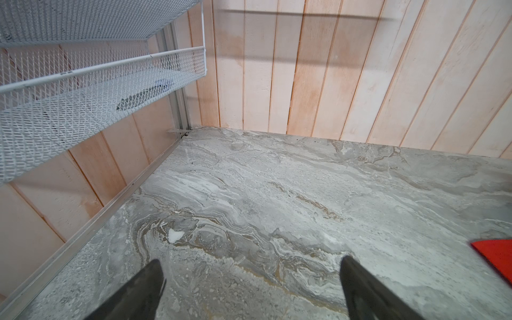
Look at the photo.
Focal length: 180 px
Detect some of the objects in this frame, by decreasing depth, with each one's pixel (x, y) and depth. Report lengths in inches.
1. dark green object: [162, 86], 10.4 in
2. small white scrap: [173, 236], 9.0 in

